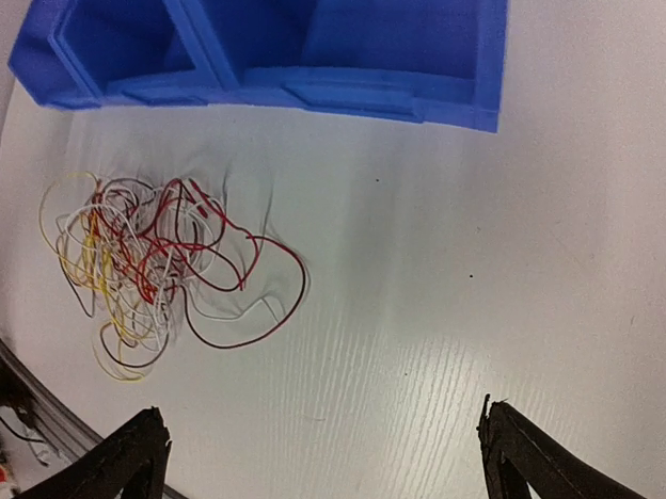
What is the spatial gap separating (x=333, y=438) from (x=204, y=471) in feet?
0.460

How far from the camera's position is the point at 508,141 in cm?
19.0

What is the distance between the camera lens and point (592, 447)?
16.4cm

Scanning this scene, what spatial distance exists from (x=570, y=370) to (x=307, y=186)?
19.9 cm

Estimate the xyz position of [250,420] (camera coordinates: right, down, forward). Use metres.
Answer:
(-0.062, 0.129, 0.252)

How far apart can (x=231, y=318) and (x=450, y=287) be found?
154mm

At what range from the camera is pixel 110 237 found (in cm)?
31.5

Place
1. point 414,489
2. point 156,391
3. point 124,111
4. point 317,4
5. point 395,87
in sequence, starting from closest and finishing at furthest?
point 395,87, point 414,489, point 317,4, point 156,391, point 124,111

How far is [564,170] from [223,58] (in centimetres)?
19.9

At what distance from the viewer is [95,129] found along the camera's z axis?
0.335 meters

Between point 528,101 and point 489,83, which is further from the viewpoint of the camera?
point 528,101

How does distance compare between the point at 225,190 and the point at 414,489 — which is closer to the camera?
the point at 414,489

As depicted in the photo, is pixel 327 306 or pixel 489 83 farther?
pixel 327 306

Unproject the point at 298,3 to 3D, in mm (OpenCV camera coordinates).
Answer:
(-23, -169, 213)

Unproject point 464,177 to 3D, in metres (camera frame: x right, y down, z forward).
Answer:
(0.076, -0.041, 0.200)

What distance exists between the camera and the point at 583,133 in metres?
0.172

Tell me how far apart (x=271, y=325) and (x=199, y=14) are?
19.7 cm

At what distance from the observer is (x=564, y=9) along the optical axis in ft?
0.560

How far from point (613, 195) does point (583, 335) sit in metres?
0.081

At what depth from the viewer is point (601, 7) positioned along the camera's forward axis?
160 millimetres

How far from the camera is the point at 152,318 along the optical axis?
11.45 inches

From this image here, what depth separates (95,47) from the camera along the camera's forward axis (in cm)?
22.2

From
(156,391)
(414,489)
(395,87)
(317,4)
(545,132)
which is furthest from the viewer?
(156,391)
